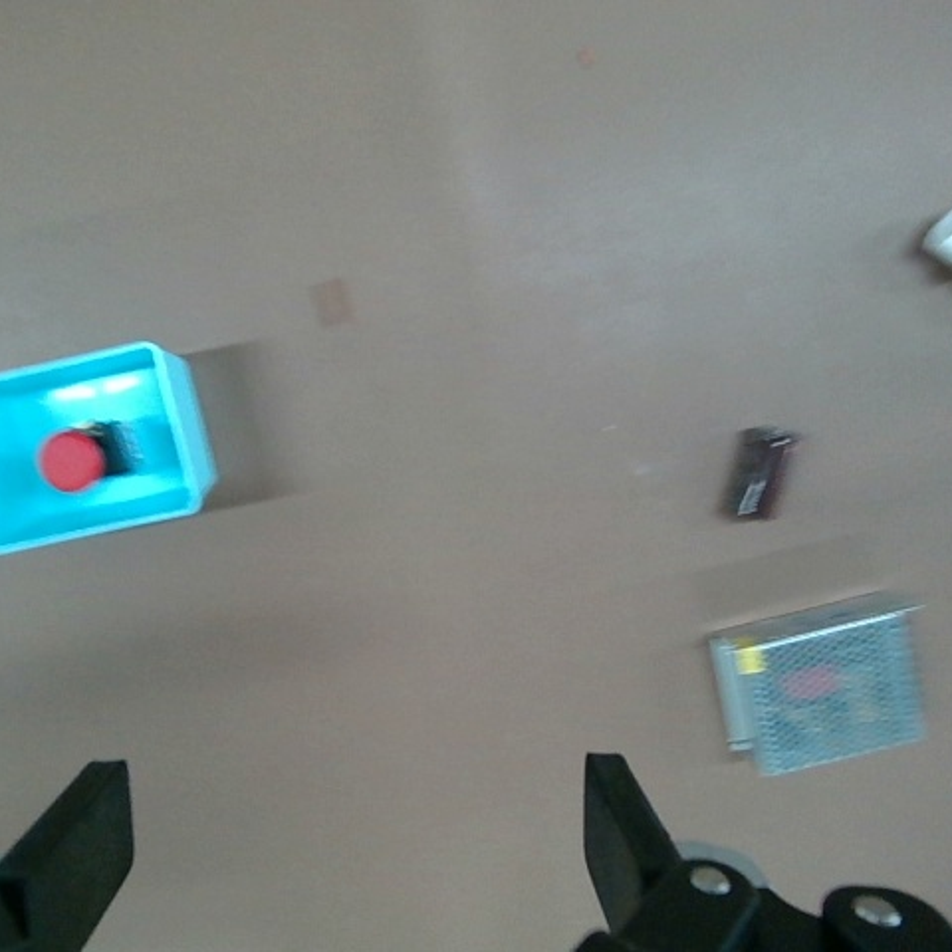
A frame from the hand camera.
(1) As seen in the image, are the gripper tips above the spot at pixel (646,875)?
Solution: Yes.
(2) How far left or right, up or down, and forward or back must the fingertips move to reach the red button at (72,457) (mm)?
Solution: 197 millimeters left, 52 millimeters up, 308 millimeters forward.
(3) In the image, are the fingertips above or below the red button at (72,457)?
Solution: Below.
